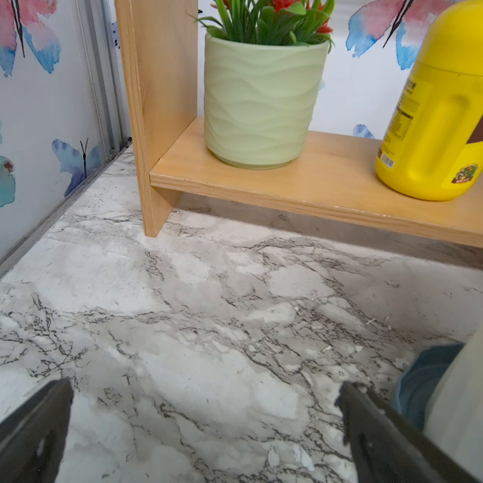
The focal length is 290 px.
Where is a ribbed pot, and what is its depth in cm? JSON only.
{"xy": [261, 81], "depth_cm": 21.2}
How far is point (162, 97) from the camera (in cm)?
25.4
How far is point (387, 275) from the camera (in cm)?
27.7
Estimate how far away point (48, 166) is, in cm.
39.3
